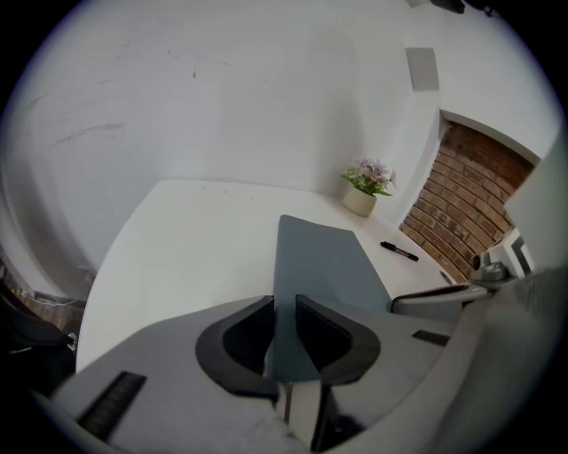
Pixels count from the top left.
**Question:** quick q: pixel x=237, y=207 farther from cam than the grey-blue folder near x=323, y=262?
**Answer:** Yes.

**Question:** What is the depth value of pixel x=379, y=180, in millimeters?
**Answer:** 385

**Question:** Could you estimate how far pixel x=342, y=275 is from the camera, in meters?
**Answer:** 0.155

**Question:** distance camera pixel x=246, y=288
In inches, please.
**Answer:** 5.0

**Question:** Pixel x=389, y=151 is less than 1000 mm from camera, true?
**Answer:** Yes.

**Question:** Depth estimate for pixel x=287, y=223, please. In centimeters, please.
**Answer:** 22.5

